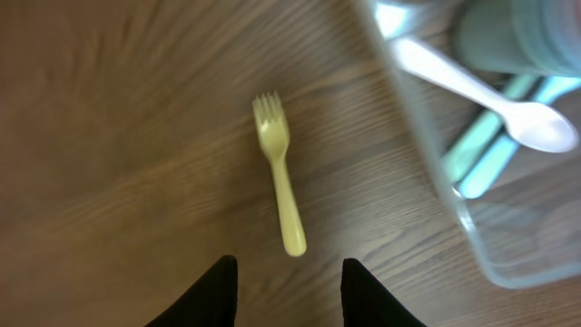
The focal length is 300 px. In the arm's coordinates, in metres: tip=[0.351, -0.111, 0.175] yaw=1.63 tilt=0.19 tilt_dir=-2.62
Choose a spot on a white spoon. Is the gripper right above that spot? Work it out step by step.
White spoon: pixel (539, 128)
Spot straight below the gripper: (308, 146)
Offset right in the picture ≈ 0.192 m
Offset up in the picture ≈ 0.022 m
Picture right, in the arm's axes = (cos(yaw), sin(yaw)) = (cos(1.63), sin(1.63)) = (-0.059, 0.998)
Picture up, in the arm's axes = (-sin(yaw), cos(yaw)) = (-0.998, -0.059)
Move = offset right × picture right + offset up × picture up = 0.192 × (-0.059, 0.998) + 0.022 × (-0.998, -0.059) = (-0.033, 0.190) m
Target = tip + move = (0.351, -0.111) + (-0.033, 0.190) = (0.318, 0.079) m
Distance to move = √((-0.033)² + 0.190²) = 0.193 m
Lined up (within 0.02 m)? 0.193 ≥ 0.02, so no
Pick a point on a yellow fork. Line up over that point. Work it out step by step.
Yellow fork: pixel (269, 117)
Spot straight below the gripper: (308, 146)
Offset right in the picture ≈ -0.036 m
Offset up in the picture ≈ 0.026 m
Picture right, in the arm's axes = (cos(yaw), sin(yaw)) = (cos(1.63), sin(1.63)) = (-0.059, 0.998)
Picture up, in the arm's axes = (-sin(yaw), cos(yaw)) = (-0.998, -0.059)
Move = offset right × picture right + offset up × picture up = -0.036 × (-0.059, 0.998) + 0.026 × (-0.998, -0.059) = (-0.024, -0.037) m
Target = tip + move = (0.351, -0.111) + (-0.024, -0.037) = (0.327, -0.148) m
Distance to move = √((-0.024)² + (-0.037)²) = 0.044 m
Lined up before moving (within 0.02 m)? 0.044 ≥ 0.02, so no
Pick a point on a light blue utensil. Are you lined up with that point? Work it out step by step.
Light blue utensil: pixel (557, 85)
Spot straight below the gripper: (308, 146)
Offset right in the picture ≈ 0.199 m
Offset up in the picture ≈ 0.056 m
Picture right, in the arm's axes = (cos(yaw), sin(yaw)) = (cos(1.63), sin(1.63)) = (-0.059, 0.998)
Picture up, in the arm's axes = (-sin(yaw), cos(yaw)) = (-0.998, -0.059)
Move = offset right × picture right + offset up × picture up = 0.199 × (-0.059, 0.998) + 0.056 × (-0.998, -0.059) = (-0.068, 0.195) m
Target = tip + move = (0.351, -0.111) + (-0.068, 0.195) = (0.283, 0.084) m
Distance to move = √((-0.068)² + 0.195²) = 0.207 m
Lined up (within 0.02 m)? 0.207 ≥ 0.02, so no
